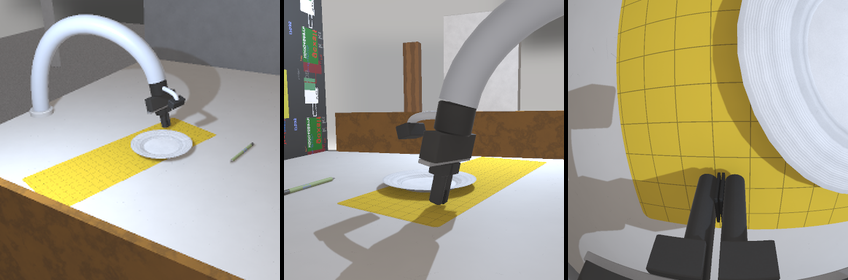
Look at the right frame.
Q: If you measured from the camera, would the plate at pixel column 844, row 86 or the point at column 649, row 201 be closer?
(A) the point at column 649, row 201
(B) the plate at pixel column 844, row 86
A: (B) the plate at pixel column 844, row 86
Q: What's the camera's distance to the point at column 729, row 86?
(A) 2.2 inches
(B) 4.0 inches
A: (B) 4.0 inches
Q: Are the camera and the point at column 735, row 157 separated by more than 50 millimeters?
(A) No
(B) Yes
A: (B) Yes
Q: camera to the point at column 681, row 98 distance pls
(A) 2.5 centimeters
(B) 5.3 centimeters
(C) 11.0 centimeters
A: (C) 11.0 centimeters
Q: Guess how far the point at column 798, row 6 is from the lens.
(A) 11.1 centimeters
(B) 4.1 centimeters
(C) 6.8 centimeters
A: (C) 6.8 centimeters
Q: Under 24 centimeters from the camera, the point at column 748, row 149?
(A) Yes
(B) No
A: (A) Yes
